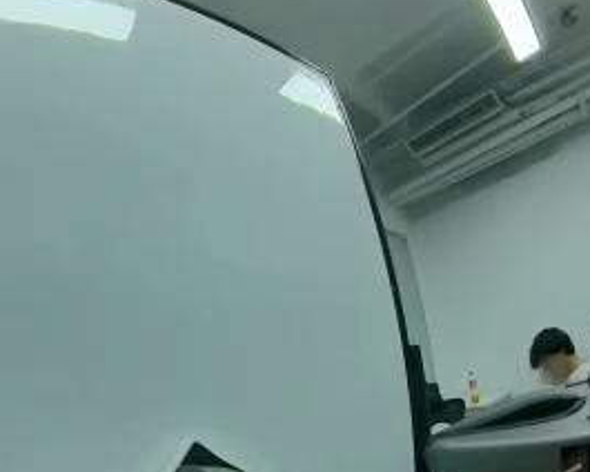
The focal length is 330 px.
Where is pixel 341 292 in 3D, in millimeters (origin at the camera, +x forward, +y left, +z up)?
(452, -62, -73)

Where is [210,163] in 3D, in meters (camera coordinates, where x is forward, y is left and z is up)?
(0.379, 0.092, 0.085)

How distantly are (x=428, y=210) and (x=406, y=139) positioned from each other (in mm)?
839

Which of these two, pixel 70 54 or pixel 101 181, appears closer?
pixel 101 181

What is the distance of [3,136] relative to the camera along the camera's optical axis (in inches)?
8.63

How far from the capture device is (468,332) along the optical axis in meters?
3.253

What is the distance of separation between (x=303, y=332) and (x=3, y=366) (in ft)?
0.981

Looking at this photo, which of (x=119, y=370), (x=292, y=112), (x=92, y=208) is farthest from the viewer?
(x=292, y=112)

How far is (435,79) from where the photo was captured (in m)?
3.198

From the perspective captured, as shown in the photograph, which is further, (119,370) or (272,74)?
(272,74)

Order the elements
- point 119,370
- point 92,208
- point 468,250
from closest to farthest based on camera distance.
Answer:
point 119,370, point 92,208, point 468,250

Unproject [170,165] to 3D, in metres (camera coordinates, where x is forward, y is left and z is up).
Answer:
(0.336, 0.125, 0.077)

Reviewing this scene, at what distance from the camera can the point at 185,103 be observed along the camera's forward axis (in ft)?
1.308

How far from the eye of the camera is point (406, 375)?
1.633ft

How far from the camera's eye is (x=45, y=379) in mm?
170

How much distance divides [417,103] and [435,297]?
186.6 centimetres

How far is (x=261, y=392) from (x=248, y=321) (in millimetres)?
71

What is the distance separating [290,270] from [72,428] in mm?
285

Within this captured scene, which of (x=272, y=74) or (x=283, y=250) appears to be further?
(x=272, y=74)

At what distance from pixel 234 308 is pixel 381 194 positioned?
3623 mm

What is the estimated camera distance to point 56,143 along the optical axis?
0.254m

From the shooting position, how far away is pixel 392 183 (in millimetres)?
4002

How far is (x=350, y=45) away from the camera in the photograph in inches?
107.08
